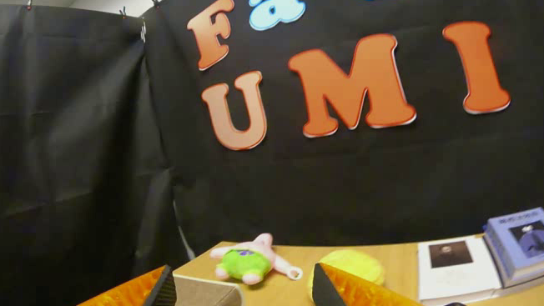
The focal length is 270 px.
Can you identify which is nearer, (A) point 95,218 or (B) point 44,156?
(B) point 44,156

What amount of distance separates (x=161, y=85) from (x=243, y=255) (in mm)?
1010

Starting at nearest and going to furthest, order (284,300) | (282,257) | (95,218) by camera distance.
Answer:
(284,300) < (282,257) < (95,218)

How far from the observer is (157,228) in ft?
3.596

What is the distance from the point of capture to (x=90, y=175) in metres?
0.907

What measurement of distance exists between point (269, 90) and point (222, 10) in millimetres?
482

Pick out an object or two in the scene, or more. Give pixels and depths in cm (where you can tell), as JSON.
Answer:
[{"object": "blue book", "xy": [528, 243]}, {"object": "white booklet", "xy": [455, 270], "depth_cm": 41.3}]

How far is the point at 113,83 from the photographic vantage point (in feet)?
3.617

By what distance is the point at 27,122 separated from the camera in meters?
0.719

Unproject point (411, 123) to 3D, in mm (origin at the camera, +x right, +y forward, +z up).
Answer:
(403, 711, 96)

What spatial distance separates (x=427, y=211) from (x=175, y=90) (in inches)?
45.52

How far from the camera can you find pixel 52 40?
842 mm

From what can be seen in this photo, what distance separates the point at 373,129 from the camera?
30.57 inches

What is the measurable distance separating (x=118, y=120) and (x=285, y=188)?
797 millimetres

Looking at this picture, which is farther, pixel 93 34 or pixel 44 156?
pixel 93 34

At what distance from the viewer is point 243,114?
3.367 feet

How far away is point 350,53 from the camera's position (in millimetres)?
770

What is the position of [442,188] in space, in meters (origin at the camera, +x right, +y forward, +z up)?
(0.500, 0.681, -0.115)
